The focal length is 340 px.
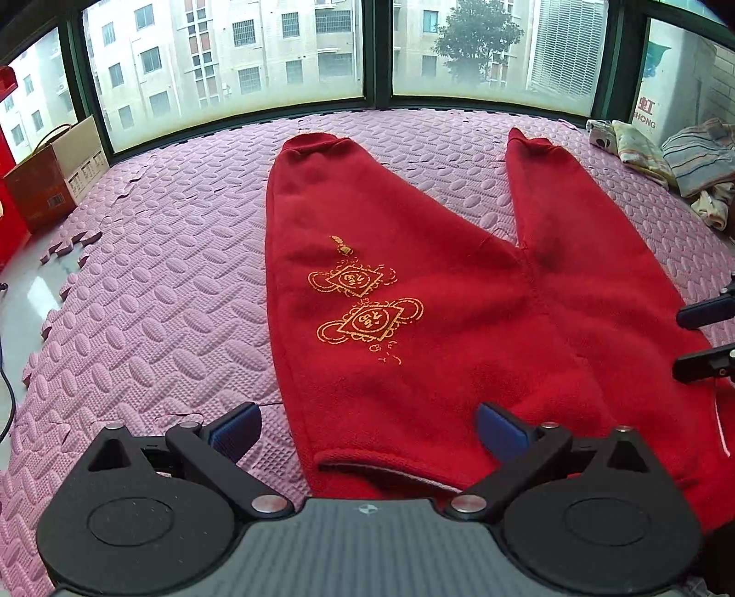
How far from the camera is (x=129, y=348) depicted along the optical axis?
201mm

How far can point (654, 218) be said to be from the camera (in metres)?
0.32

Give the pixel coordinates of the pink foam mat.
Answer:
(151,293)

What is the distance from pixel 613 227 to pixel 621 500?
0.32 m

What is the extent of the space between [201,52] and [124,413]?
660 mm

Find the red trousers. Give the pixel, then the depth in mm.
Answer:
(414, 293), 211 mm

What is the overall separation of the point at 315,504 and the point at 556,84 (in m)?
0.94

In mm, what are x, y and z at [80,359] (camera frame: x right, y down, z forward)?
(-225, 28, 195)

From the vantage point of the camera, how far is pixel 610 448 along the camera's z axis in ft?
0.23

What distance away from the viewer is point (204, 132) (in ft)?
1.80

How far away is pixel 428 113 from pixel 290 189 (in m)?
0.40

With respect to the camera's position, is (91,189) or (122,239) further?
(91,189)

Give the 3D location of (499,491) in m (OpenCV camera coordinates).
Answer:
(0.028, 0.036, 0.063)

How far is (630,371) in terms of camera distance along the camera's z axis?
0.480ft

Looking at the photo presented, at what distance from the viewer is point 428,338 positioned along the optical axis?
18.3 centimetres

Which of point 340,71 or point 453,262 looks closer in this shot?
point 453,262

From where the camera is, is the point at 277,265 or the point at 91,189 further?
the point at 91,189

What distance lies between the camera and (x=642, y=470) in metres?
0.06

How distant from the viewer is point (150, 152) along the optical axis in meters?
0.51
